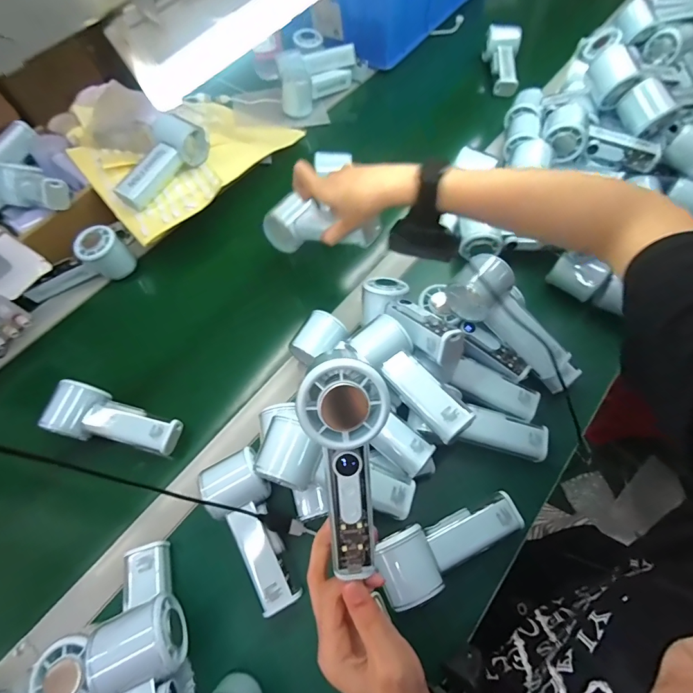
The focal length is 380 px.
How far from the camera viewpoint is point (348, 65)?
74.4 centimetres

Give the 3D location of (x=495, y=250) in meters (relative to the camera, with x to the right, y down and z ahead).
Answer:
(0.208, -0.134, 0.532)

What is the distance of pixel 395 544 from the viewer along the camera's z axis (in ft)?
1.19

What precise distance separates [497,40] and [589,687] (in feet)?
3.24

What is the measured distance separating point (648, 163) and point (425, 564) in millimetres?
620

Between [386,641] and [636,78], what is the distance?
741 mm

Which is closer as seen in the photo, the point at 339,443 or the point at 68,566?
the point at 339,443

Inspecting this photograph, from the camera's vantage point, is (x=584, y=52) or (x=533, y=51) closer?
(x=584, y=52)

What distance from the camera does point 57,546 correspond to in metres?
0.83

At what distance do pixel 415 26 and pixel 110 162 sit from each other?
0.66 meters

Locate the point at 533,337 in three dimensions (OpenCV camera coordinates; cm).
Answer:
(19.5, -1.0, 39.8)

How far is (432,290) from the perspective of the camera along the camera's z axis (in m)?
0.47

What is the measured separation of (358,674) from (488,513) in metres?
0.20

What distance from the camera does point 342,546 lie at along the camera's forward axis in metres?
0.26

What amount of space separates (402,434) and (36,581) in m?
0.93

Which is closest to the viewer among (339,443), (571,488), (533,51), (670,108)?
(339,443)

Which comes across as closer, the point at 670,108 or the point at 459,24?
the point at 670,108

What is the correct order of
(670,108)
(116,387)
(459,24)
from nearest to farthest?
(670,108), (116,387), (459,24)

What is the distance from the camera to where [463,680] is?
0.29 metres

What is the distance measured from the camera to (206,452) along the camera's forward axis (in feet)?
1.48

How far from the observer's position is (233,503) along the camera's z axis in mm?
382

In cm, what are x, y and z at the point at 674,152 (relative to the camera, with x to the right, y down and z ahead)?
(47.3, -28.1, 55.0)

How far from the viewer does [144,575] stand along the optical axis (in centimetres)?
37.2
